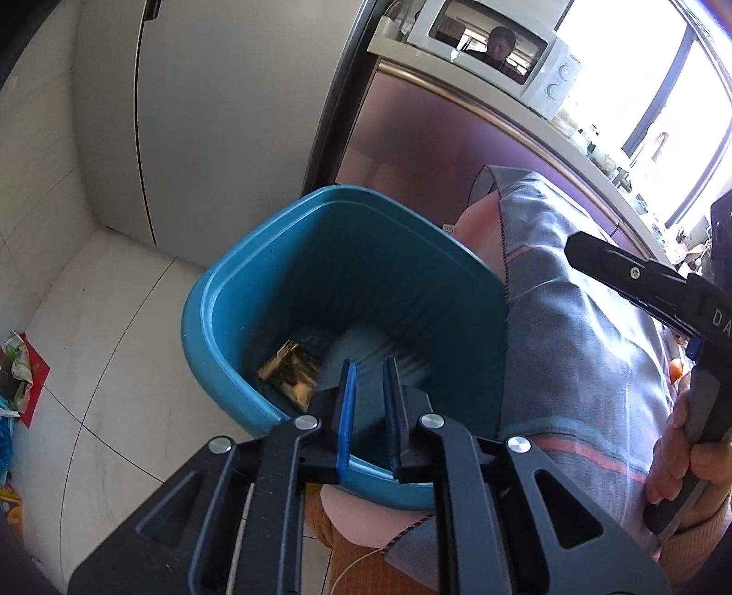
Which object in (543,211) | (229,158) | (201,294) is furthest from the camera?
(229,158)

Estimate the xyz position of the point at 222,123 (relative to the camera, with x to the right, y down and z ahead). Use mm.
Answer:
(-309, -362, 452)

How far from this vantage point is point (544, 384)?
0.116 meters

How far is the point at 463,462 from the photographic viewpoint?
0.058 meters

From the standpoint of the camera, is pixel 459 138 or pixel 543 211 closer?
pixel 543 211

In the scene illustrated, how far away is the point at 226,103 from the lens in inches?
16.34

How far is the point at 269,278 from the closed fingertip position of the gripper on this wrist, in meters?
0.116

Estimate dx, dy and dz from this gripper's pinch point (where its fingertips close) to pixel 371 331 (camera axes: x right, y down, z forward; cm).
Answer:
(0.3, 0.5, 18.9)

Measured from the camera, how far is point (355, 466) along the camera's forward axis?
106mm

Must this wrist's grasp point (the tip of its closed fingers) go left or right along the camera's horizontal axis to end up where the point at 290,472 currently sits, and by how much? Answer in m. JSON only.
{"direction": "left", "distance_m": 0.018}

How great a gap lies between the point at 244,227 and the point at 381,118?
43.4 centimetres

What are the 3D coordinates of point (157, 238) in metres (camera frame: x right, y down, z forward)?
(-0.730, -0.198, 0.756)

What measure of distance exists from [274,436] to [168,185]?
0.813m

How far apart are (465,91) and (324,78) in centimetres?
26.8

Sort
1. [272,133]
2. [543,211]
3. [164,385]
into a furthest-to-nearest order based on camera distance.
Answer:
[164,385] > [272,133] > [543,211]

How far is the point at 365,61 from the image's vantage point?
417 millimetres

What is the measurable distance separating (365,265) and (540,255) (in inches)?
6.21

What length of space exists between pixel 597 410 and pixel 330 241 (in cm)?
23.8

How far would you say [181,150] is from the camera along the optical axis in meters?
0.503

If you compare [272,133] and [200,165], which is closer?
[272,133]

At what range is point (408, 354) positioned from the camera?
1.021ft

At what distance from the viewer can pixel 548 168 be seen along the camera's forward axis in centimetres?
48.7

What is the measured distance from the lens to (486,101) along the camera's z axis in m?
0.421

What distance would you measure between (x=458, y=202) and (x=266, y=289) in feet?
1.789

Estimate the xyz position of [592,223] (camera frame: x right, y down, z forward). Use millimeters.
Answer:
(333, -108, 311)

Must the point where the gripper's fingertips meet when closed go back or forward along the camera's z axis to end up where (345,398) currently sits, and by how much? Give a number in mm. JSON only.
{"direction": "back", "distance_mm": 39}

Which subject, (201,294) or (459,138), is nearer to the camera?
(201,294)
